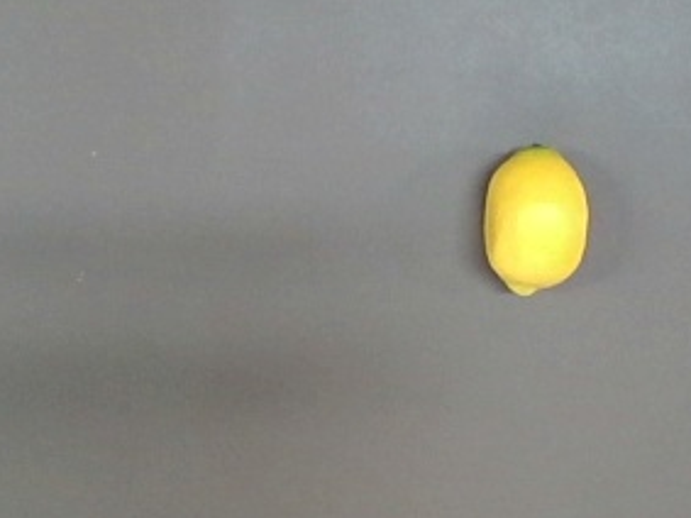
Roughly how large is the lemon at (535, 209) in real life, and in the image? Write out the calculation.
Real span ~ 8.8 cm
Edge pixels: (535, 145), (535, 291)
Apparent span = 291 - 145 = 146 px
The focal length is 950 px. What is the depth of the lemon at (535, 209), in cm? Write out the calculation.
Distance = focal length * real span / apparent span = 950 * 8.8 / 146 = 57.3 cm
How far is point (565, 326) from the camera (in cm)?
61.9
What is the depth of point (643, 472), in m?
0.634
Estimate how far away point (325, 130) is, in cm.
59.9
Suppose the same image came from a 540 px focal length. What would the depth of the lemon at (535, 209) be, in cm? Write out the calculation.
Distance = focal length * real span / apparent span = 540 * 8.8 / 146 = 32.5 cm
